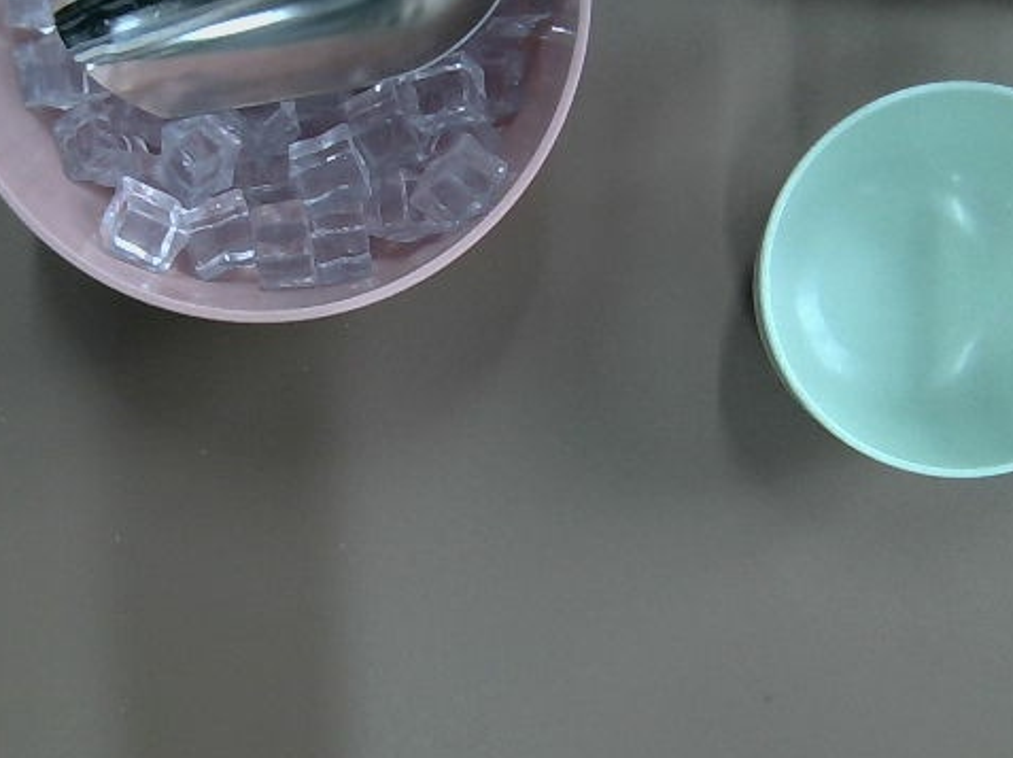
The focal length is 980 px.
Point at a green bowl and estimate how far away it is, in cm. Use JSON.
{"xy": [929, 262], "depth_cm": 37.5}
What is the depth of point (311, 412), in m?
0.39
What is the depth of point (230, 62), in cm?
30.6
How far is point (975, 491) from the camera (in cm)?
38.4
